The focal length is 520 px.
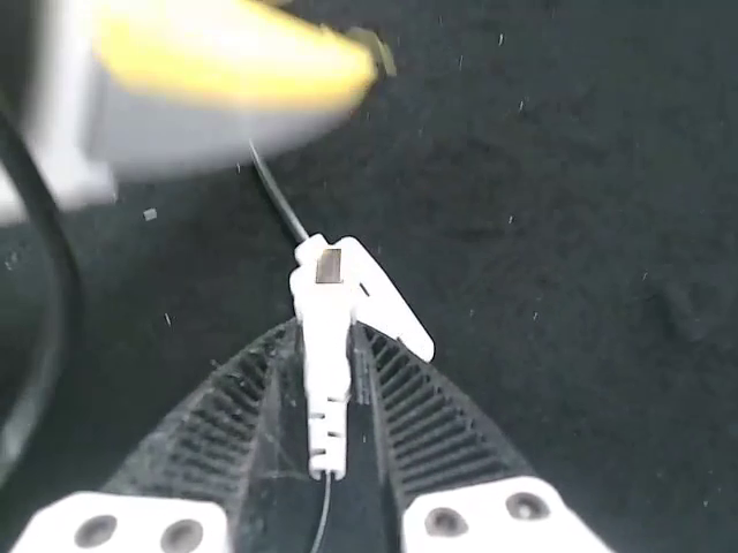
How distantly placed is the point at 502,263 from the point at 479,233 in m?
0.014

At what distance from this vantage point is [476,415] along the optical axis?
0.306 ft

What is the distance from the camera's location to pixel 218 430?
0.090 meters

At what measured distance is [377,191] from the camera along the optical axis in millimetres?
198

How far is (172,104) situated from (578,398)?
17.7 centimetres

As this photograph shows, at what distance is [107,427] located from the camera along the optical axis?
0.578 ft

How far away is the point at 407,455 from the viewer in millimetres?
86

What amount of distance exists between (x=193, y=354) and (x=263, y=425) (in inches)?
3.92

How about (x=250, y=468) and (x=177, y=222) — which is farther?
(x=177, y=222)

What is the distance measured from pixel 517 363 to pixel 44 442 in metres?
0.165

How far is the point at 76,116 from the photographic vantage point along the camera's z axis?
0.073 meters

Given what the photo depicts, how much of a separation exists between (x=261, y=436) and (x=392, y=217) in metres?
0.122

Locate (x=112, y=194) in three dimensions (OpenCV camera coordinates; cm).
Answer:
(-8.9, -2.7, 18.7)

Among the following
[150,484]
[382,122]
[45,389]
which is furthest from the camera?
[382,122]

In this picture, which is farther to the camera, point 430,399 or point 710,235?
point 710,235

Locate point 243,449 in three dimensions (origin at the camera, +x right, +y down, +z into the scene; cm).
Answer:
(-2.0, 3.0, 8.6)

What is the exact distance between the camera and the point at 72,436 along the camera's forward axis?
17.4 centimetres

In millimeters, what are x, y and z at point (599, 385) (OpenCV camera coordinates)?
(89, 44, 197)

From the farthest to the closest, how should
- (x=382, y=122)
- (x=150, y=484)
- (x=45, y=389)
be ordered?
(x=382, y=122)
(x=45, y=389)
(x=150, y=484)

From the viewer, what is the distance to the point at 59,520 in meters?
0.071

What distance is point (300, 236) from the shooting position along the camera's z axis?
0.192m

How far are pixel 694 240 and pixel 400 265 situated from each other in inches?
4.74

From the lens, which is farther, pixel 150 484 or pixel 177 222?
pixel 177 222
